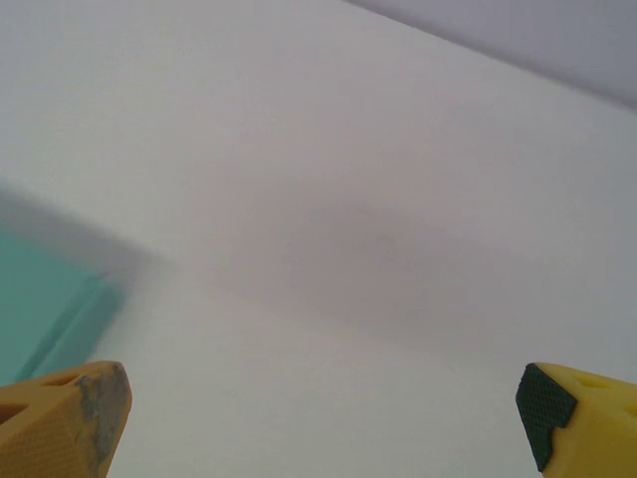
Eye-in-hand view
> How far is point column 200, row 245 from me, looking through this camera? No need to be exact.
roughly 27 centimetres
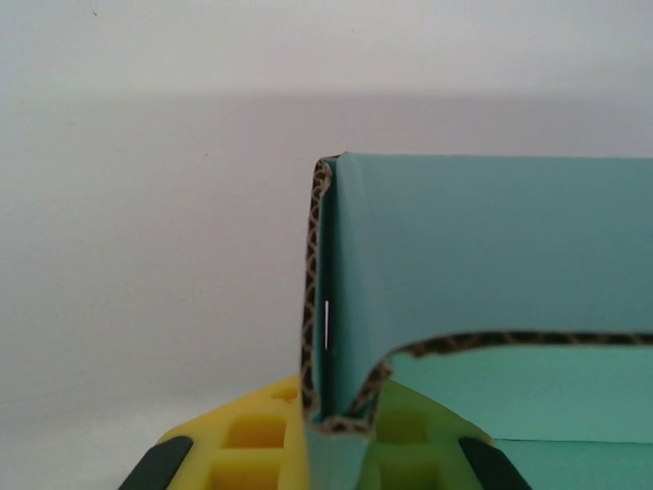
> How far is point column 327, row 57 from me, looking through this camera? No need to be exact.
roughly 23 centimetres
